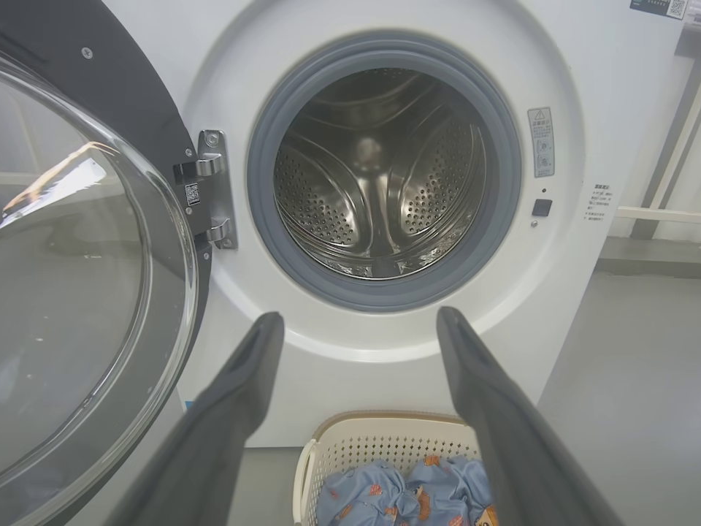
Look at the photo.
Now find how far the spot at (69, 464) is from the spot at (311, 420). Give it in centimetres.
roughly 36.4 centimetres
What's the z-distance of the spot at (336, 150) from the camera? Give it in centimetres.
roughly 42.9 centimetres
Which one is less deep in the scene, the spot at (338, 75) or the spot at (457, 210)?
the spot at (338, 75)
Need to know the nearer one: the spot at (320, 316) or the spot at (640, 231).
the spot at (320, 316)
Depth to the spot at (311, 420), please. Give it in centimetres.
roughly 59.9 centimetres
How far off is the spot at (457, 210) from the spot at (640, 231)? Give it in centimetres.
roughly 128.2 centimetres
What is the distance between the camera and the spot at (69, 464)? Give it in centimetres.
roughly 28.6 centimetres
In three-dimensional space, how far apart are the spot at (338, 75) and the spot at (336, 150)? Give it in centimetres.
roughly 8.3 centimetres
